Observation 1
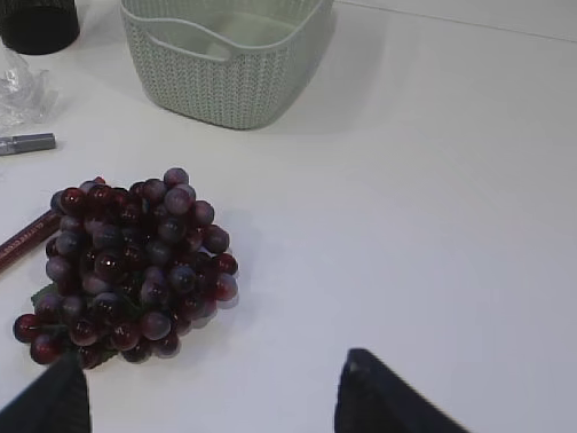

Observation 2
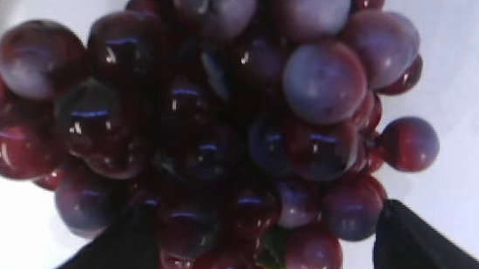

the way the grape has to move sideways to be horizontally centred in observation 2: left.
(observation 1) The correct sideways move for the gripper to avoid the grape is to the right.
